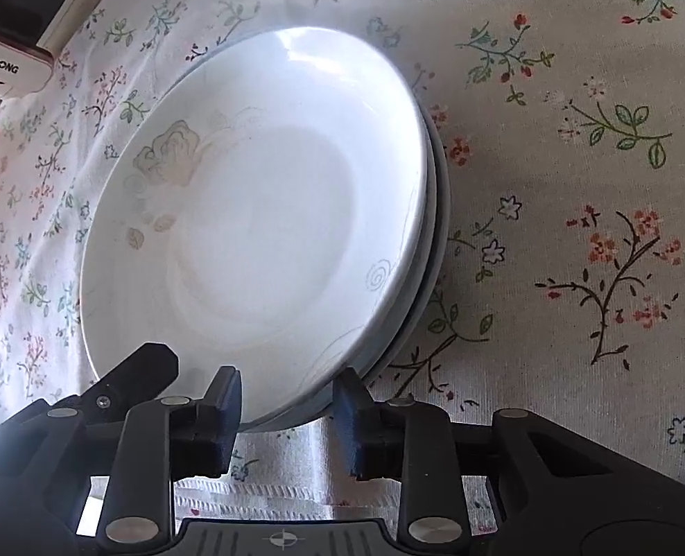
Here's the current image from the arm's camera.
For this image, determine the depth of point [432, 70]. A rough figure will do. -> 21 cm
Between point [136, 371] and point [260, 184], how far is it? A rough figure will do. -> 9 cm
Point [331, 104] is how far from the camera? A rough figure will do. -> 18 cm
Check the photo: how much farther is point [50, 67] than point [260, 184]? A rough figure will do. -> 15 cm
Please tell me the depth of point [28, 46] as seen from the camera. A rough figure will do. -> 32 cm
Range to point [136, 371]? A rough figure will do. -> 15 cm
Report the depth value at point [678, 71]. A rough figure will do. -> 16 cm
